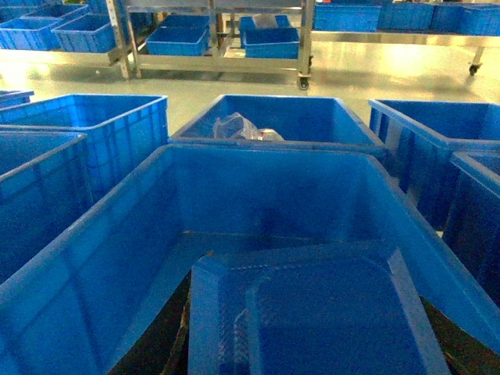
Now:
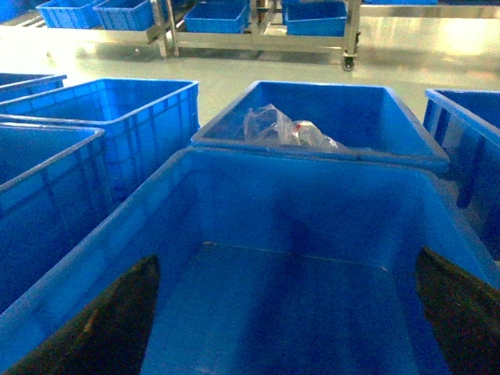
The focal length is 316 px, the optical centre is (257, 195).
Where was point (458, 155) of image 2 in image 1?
[398, 152]
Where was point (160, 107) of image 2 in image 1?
[134, 117]
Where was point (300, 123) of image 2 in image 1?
[263, 131]
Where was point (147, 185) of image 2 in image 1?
[138, 170]
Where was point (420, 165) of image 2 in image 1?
[363, 151]
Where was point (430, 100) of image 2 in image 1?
[373, 108]
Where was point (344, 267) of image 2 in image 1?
[309, 243]
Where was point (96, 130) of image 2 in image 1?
[79, 134]
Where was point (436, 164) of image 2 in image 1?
[374, 149]
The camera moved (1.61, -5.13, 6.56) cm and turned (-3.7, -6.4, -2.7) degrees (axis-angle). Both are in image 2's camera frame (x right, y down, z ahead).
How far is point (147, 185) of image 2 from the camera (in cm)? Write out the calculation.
Match in image 1: (138, 170)
Lens distortion: small
Without the rotation = (138, 170) rotated by (3.7, 6.4, 2.7) degrees = (178, 146)
Disparity in y = 146 − 185 = -39 px
Pixels from centre = 146 − 195 = -49 px
Depth = (focal length × move down − pixels from centre × move ahead) / disparity = (316 × (-5.13) − (-49) × 6.56) / (-39) = (-1621.08 − (-321.44)) / (-39) = -1299.64 / (-39) = 33.3 cm
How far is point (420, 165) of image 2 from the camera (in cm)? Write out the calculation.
Match in image 1: (363, 151)
Lens distortion: small
Without the rotation = (363, 151) rotated by (3.7, 6.4, 2.7) degrees = (408, 134)
Disparity in y = 134 − 165 = -31 px
Pixels from centre = 134 − 195 = -61 px
Depth = (focal length × move down − pixels from centre × move ahead) / disparity = (316 × (-5.13) − (-61) × 6.56) / (-31) = (-1621.08 − (-400.16)) / (-31) = -1220.92 / (-31) = 39.4 cm
